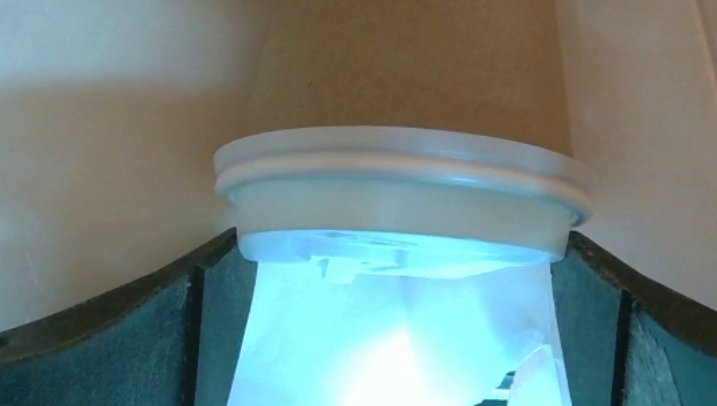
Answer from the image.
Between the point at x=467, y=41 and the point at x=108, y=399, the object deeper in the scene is the point at x=467, y=41.
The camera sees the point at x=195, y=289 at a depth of 111 mm.
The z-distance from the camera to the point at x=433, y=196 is 103 mm.
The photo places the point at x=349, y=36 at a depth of 115 mm.
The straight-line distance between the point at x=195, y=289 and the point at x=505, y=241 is 57 mm.
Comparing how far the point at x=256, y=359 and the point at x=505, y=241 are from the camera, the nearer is the point at x=505, y=241.
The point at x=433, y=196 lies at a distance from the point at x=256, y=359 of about 102 mm.
